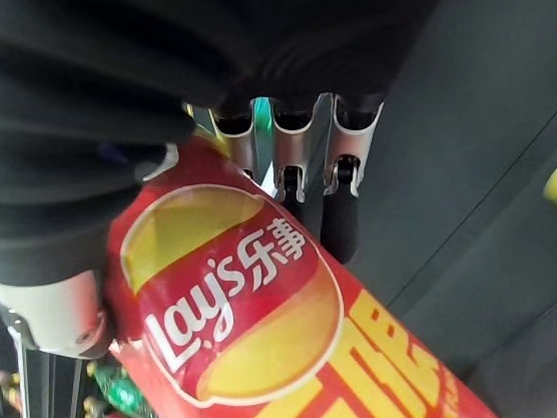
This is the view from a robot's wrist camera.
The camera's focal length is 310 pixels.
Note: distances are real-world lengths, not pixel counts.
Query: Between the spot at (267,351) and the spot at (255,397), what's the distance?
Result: They're about 0.010 meters apart.
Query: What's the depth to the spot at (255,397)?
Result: I'd say 0.065 meters.
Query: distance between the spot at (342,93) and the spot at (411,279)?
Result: I'd say 0.597 meters.
